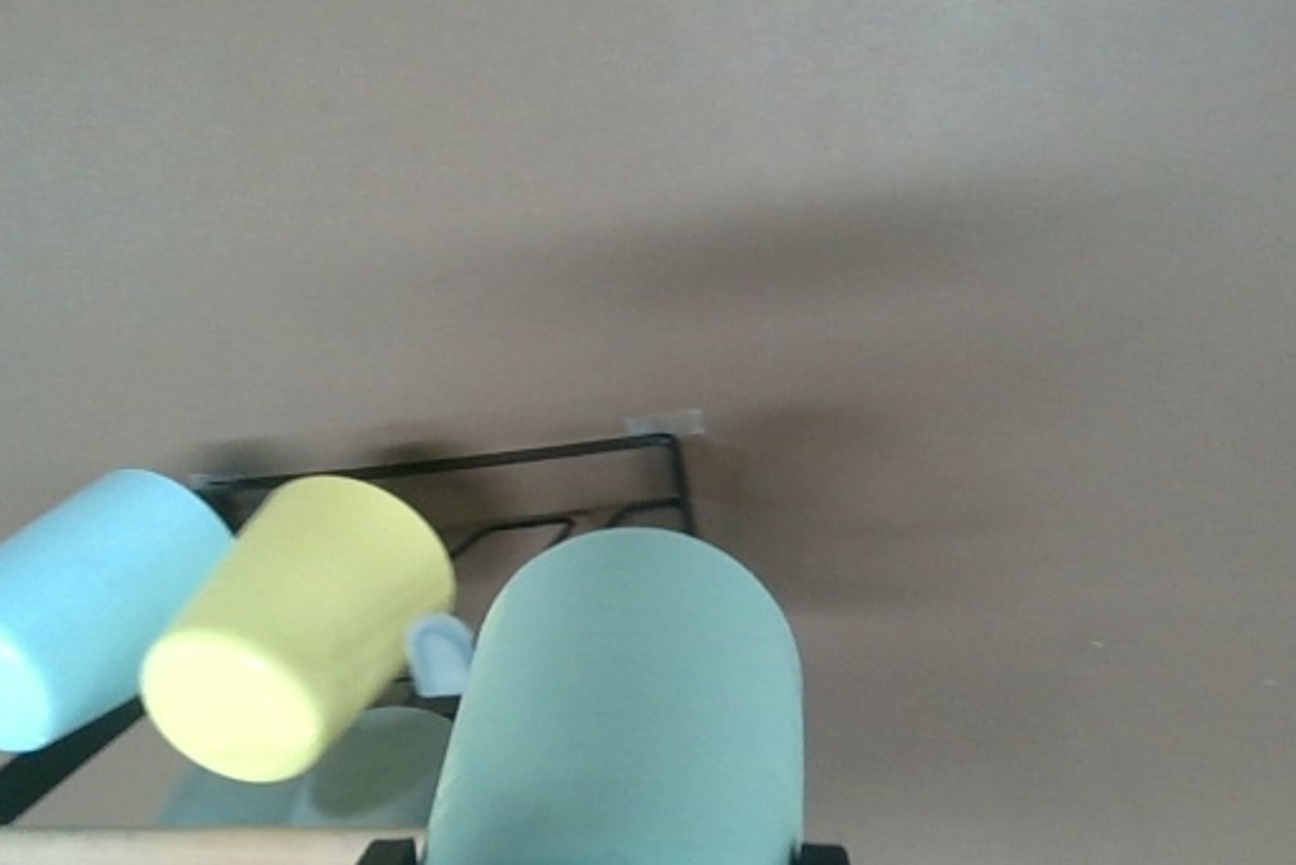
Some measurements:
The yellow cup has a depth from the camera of 280 millimeters.
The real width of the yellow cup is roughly 63 millimeters.
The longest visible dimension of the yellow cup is 101 millimeters.
